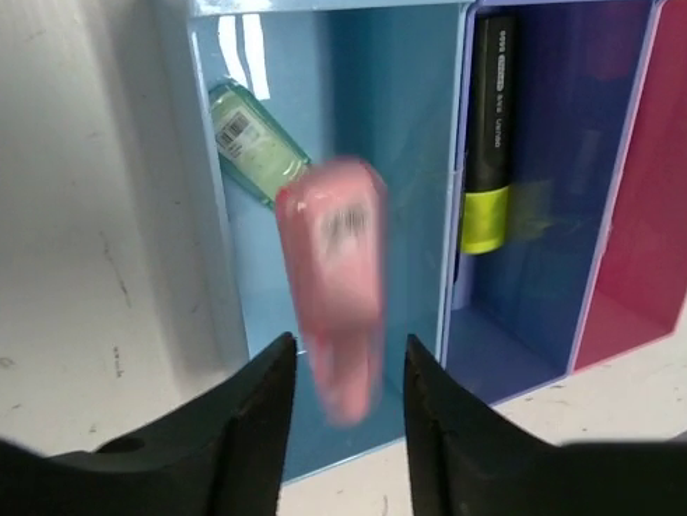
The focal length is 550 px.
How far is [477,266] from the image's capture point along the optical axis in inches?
11.42

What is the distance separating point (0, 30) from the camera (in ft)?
0.557

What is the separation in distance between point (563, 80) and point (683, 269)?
0.398 feet

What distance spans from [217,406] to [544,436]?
0.388 meters

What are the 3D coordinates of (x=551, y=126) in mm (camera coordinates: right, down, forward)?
(86, -54, 224)

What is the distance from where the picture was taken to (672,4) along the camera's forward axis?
24.0 cm

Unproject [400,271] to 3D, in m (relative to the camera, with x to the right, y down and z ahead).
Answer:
(0.023, 0.006, 0.217)

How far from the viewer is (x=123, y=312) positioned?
0.742ft

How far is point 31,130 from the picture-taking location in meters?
0.184

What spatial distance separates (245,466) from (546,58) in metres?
0.198

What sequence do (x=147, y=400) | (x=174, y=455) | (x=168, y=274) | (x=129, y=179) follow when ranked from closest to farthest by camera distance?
1. (x=174, y=455)
2. (x=129, y=179)
3. (x=168, y=274)
4. (x=147, y=400)

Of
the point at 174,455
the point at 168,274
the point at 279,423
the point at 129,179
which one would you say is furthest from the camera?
the point at 168,274

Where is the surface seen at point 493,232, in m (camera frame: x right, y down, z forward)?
(0.072, -0.012, 0.262)

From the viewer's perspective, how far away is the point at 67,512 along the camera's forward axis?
4.5cm

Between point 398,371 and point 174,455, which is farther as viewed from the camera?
point 398,371

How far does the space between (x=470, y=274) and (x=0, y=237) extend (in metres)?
0.211

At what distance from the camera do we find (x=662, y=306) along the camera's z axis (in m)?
0.276

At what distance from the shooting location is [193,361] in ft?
0.824

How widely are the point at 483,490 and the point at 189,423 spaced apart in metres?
0.054

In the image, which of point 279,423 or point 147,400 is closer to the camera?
point 279,423

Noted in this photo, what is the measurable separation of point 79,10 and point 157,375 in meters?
0.147

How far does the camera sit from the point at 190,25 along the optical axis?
124 millimetres
